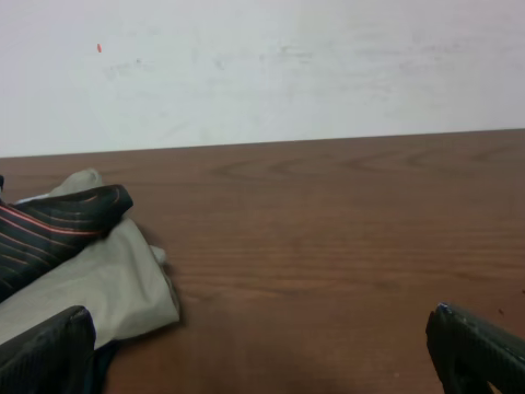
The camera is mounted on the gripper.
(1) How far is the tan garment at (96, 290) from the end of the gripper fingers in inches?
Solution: 7.4 inches
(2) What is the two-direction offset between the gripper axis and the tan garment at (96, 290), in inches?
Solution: left 4.5 inches; down 3.6 inches
